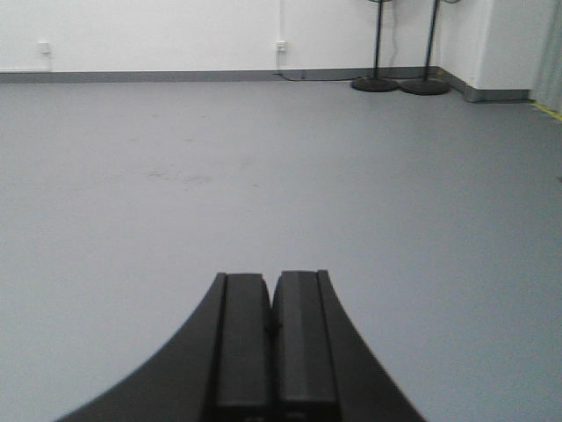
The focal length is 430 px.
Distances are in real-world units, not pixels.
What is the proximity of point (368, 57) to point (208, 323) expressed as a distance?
3984 millimetres

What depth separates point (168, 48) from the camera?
12.602 feet

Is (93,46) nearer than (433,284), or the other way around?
(433,284)

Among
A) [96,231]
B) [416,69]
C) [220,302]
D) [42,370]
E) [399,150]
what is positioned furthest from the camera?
[416,69]

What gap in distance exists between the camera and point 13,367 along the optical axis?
1184 mm

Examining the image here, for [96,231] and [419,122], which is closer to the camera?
[96,231]

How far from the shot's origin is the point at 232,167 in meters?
2.299

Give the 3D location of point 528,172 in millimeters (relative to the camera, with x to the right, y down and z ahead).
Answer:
(1287, -98, 2178)

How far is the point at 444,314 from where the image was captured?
1.334m

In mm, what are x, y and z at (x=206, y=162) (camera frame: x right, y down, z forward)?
(-354, -165, 2363)

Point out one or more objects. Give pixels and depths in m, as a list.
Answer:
- white wall [176, 31]: 3.770 m

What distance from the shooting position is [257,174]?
221.7 cm

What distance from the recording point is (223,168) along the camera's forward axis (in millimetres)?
2290

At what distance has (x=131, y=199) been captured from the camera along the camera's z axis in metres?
2.010

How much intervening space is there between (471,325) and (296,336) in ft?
4.474

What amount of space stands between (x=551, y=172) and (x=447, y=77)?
176.0 cm

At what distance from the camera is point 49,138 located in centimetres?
272.7

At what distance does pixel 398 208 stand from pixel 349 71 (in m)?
2.301
